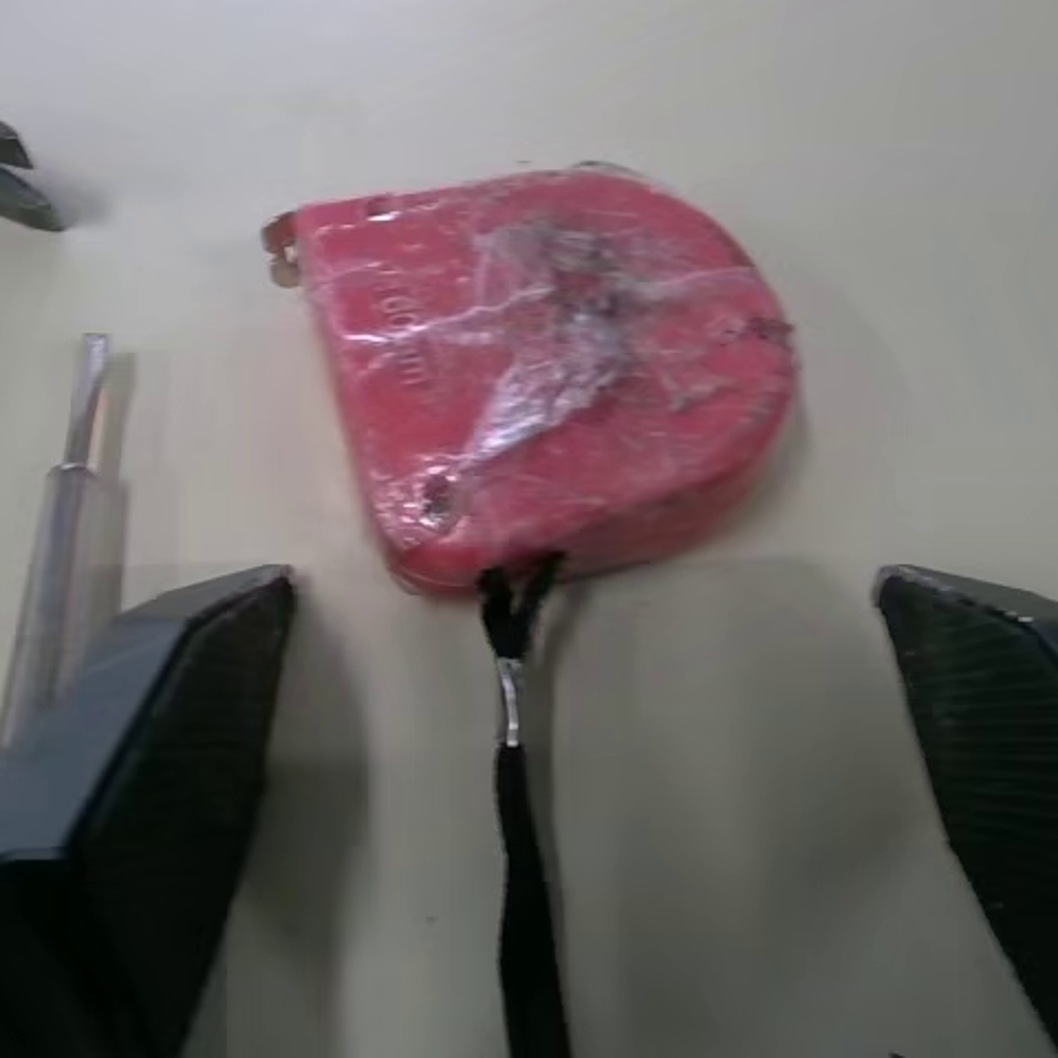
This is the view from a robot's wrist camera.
> Would you mind estimating how wide the red tape measure is?
(A) 5.8 centimetres
(B) 11.4 centimetres
A
